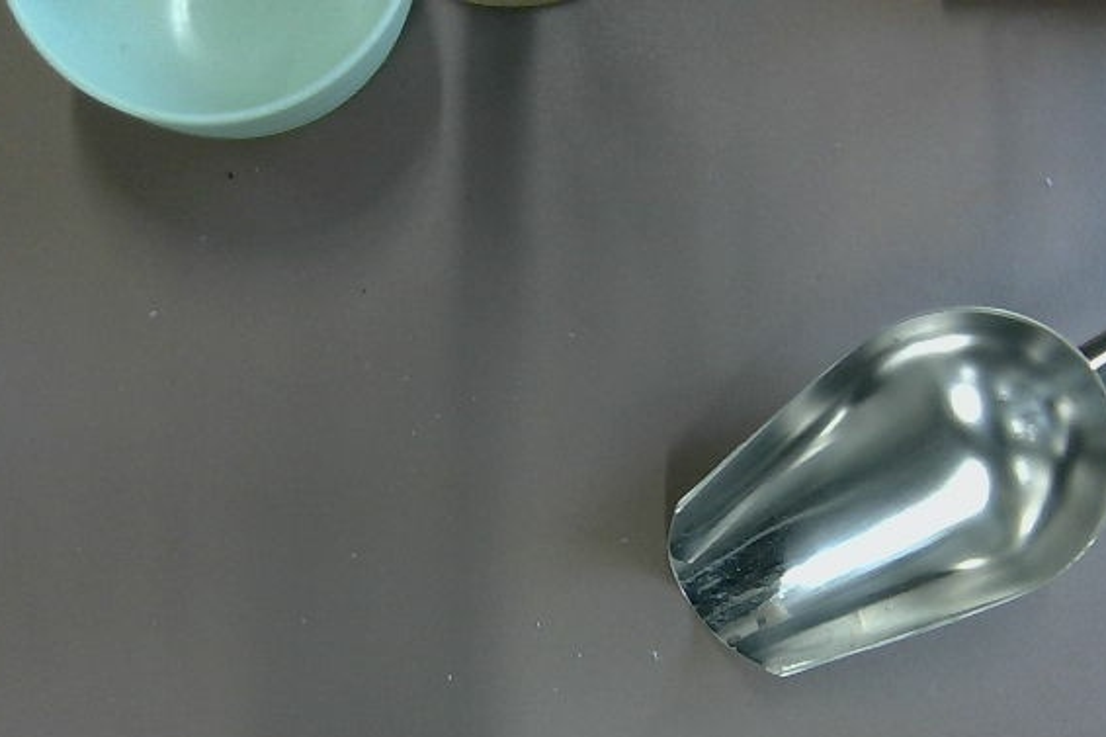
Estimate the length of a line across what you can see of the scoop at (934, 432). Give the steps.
True span ≈ 10.0 cm
Edges: (894, 324), (998, 602)
Apparent span = √((998 − 894)² + (602 − 324)²) = 297 px
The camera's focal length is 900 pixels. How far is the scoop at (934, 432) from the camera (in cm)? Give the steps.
Depth = focal length × true span ÷ apparent span = 900 × 10.0 ÷ 297 = 30.3 cm
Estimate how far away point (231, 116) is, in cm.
27.6
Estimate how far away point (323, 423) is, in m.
0.33
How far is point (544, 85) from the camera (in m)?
0.33
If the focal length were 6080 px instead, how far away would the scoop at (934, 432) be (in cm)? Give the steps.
Depth = focal length × true span ÷ apparent span = 6080 × 10.0 ÷ 297 = 204.7 cm
